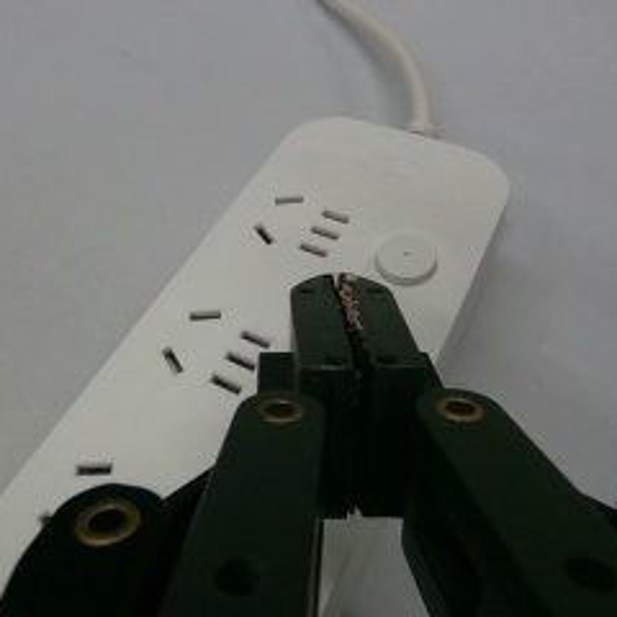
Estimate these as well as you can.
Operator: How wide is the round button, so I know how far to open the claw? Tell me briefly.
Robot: 14 millimetres, roughly.
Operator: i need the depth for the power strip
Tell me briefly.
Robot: I'd say 129 millimetres.
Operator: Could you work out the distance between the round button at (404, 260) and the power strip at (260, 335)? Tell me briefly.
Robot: It comes to 40 millimetres.
